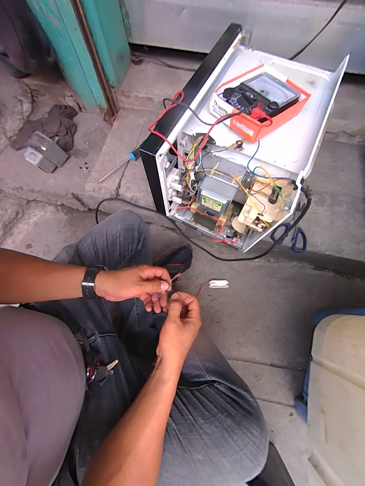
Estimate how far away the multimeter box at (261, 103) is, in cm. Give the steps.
Edges: (229, 79), (286, 123)
Real size ≈ 14.4 cm
Size in pixels = √((286 − 229)² + (123 − 79)²) = 72 px
Focal length ≈ 180 px
Distance from the camera = focal length × real size / size in pixels = 180 × 14.4 / 72 = 36.0 cm
